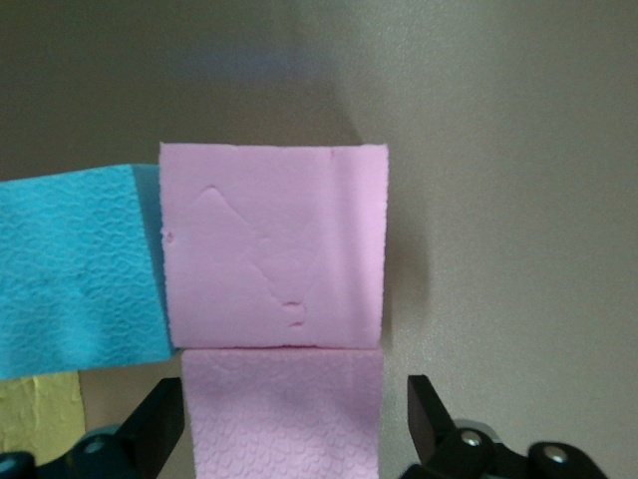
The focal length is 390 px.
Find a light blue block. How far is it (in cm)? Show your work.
Pixel: (75, 270)
Edge pixels: (70, 173), (88, 368)
Size in pixels = sqrt((88 - 70)^2 + (368 - 173)^2) = 196 px
Actual size ≈ 5.8 cm
Depth = focal length * actual size / size in pixels = 390 * 5.8 / 196 = 11.5 cm
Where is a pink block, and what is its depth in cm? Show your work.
Pixel: (282, 411)
Edge pixels: (186, 413), (379, 413)
Size in pixels = 379 - 186 = 193 px
Actual size ≈ 6.0 cm
Depth = focal length * actual size / size in pixels = 390 * 6.0 / 193 = 12.1 cm
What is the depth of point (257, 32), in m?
0.158
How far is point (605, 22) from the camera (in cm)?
15.5
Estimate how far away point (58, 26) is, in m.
0.160
